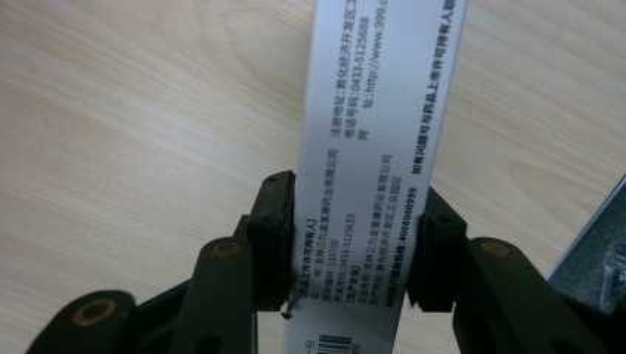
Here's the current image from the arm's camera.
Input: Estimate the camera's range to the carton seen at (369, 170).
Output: Close to 7.4 centimetres.
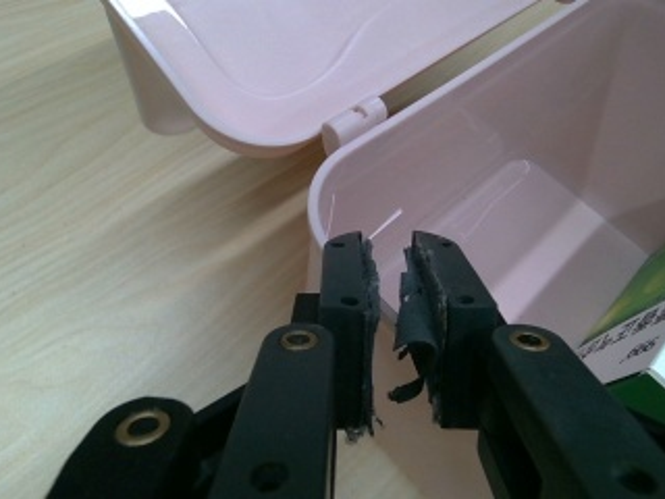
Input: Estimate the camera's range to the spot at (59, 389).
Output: Close to 20.9 centimetres.
